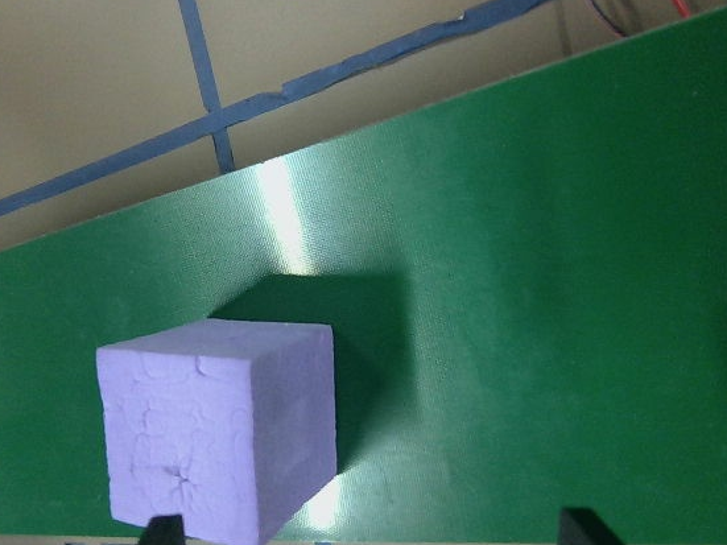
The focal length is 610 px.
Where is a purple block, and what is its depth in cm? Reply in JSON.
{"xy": [218, 407], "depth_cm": 18.2}
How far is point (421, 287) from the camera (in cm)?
20.7
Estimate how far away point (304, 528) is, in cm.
24.6
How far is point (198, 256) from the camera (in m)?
0.245
